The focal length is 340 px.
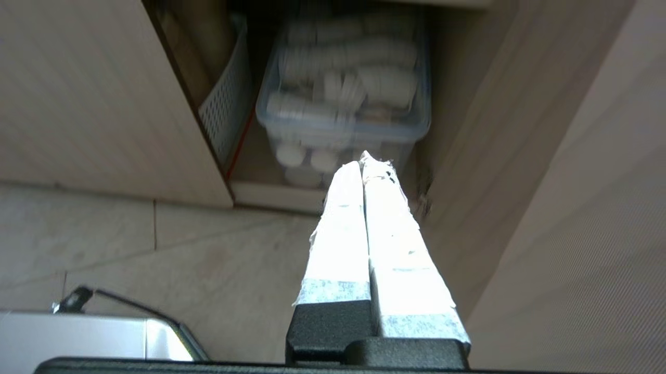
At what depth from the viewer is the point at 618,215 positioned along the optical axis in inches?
8.58

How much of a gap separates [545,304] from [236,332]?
0.573m

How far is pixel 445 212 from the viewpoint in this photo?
54.1 centimetres

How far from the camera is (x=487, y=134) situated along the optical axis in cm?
40.2

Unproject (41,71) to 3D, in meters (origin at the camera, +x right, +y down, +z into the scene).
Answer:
(-0.417, -0.169, 0.465)

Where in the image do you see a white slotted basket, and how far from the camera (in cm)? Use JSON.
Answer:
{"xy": [225, 104], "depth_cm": 69.0}

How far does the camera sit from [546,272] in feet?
0.948

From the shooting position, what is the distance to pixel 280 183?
2.445 feet

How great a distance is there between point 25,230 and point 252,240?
53.6 centimetres

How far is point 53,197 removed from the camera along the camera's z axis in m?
0.825

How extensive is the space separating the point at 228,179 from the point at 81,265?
0.394 meters

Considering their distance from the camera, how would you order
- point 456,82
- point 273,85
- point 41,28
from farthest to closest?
point 273,85 → point 456,82 → point 41,28

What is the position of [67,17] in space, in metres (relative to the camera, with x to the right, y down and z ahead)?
(-0.316, -0.204, 0.386)

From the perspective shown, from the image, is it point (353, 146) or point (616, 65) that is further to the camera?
point (353, 146)

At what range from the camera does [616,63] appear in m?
0.221

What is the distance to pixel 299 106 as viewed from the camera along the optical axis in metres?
0.589

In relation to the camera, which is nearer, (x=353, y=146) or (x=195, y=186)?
(x=353, y=146)

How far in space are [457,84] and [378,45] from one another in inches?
9.34
